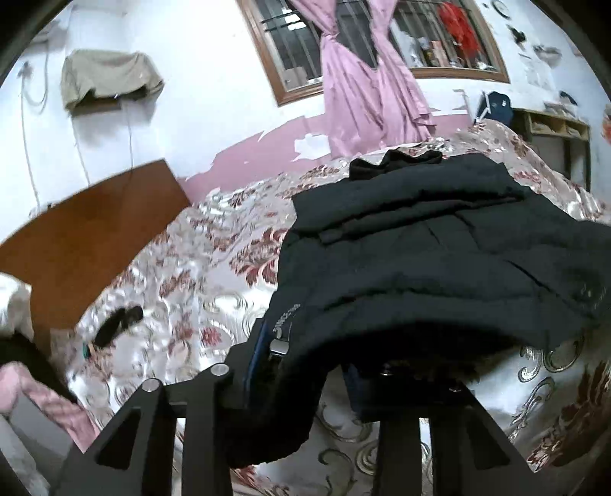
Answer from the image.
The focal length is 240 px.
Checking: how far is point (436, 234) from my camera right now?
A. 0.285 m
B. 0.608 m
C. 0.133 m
A
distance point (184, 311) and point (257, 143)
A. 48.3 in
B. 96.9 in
A
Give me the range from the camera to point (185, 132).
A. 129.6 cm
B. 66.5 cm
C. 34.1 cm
A
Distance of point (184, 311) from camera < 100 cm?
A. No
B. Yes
B
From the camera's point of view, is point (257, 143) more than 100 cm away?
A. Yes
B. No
A
